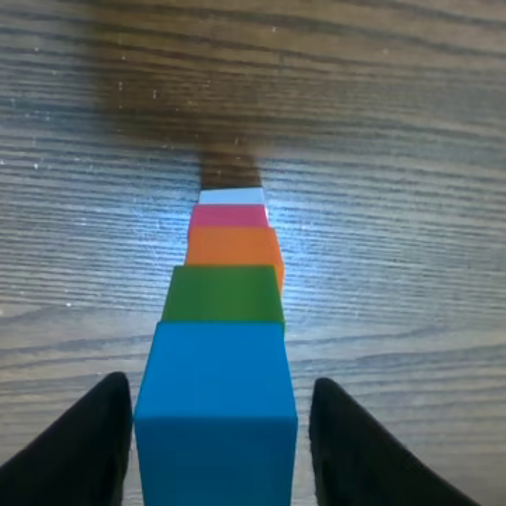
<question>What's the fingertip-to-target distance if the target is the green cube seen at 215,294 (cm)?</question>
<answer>~2.3 cm</answer>
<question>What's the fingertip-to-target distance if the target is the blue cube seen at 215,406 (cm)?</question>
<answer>~2.6 cm</answer>
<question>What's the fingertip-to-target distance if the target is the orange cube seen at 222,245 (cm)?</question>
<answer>~4.1 cm</answer>
